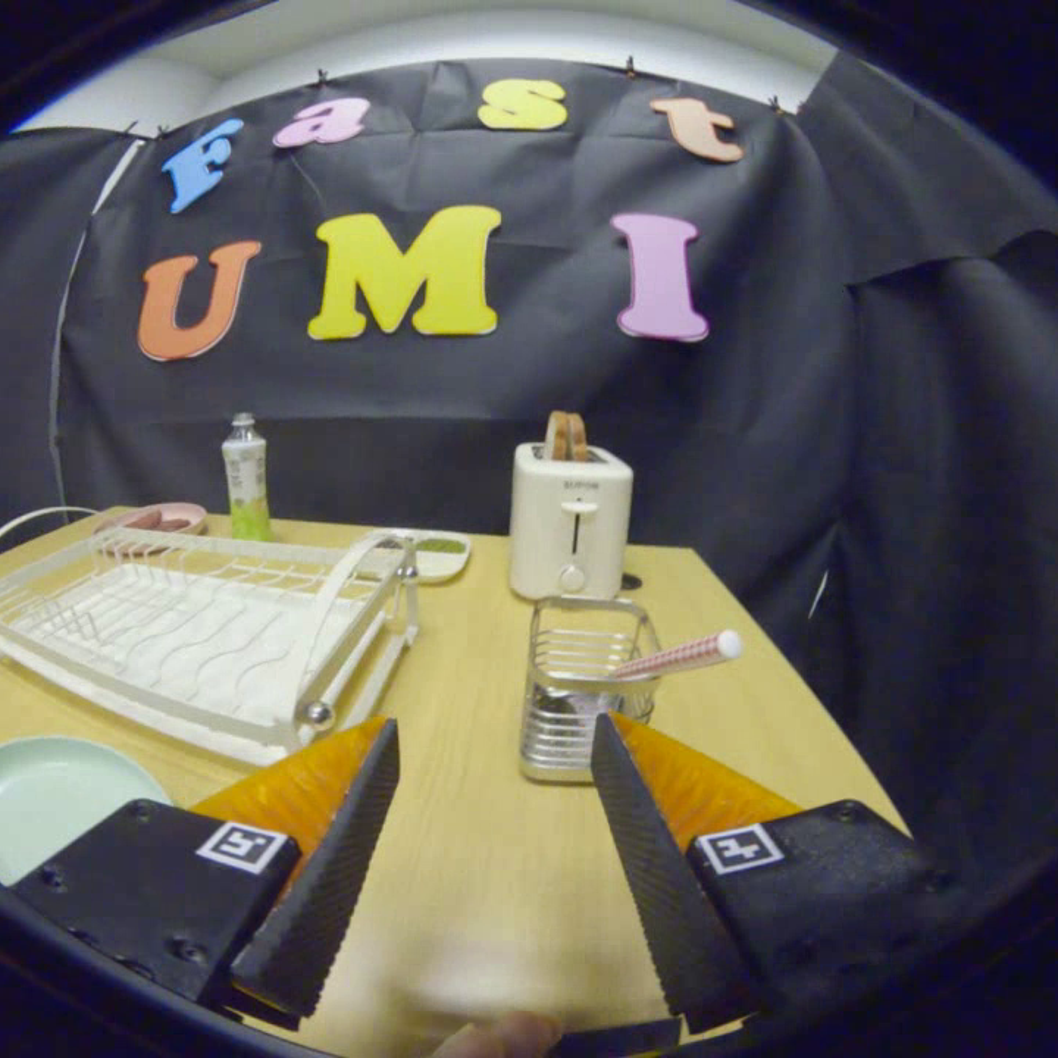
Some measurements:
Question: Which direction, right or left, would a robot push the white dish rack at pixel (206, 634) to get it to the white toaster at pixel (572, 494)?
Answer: right

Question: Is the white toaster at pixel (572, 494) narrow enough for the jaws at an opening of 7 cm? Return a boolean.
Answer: false

